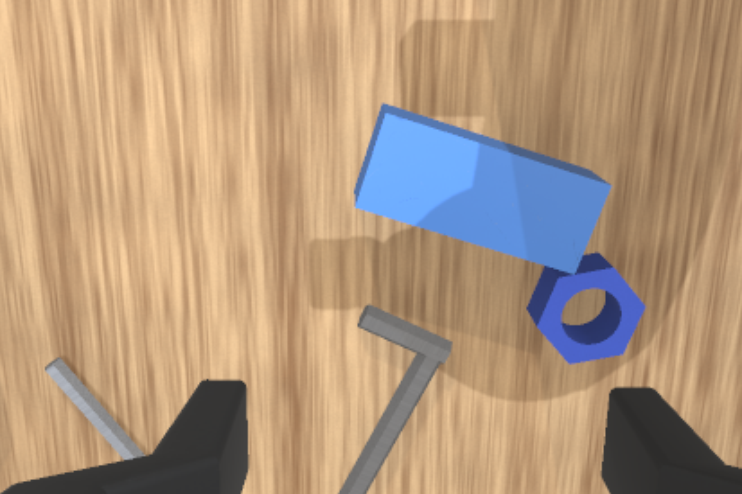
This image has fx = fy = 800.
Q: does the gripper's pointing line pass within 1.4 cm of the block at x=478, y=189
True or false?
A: false
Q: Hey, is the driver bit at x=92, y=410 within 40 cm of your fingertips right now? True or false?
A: true
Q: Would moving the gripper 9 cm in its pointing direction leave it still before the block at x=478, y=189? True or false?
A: true
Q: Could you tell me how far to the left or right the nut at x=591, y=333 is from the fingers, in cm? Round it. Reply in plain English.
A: The off-center distance of the nut at x=591, y=333 from the gripper centerline is 7 cm to the right.
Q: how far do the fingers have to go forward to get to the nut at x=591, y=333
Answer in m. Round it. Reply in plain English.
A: To be level with the nut at x=591, y=333, the gripper must still advance 0.14 m.
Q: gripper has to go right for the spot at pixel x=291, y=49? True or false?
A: false
